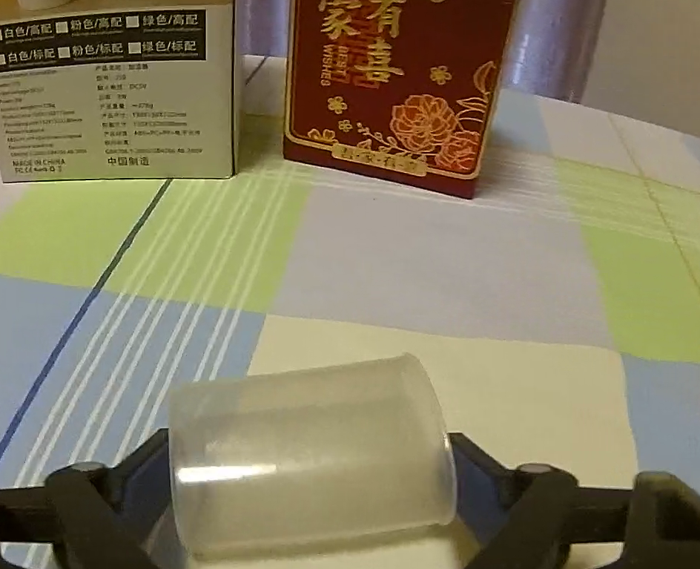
- Is a red gift box visible? Return a boolean.
- true
- Is the point at <347, 533> more than 5cm from where the picture was taken? Return a boolean.
- true
- Guess how far the translucent plastic cup at <309, 465> is from the lens. If something is missing from the image, reply n/a.
- 12.6cm
- Can you see a white product box? Return a boolean.
- true
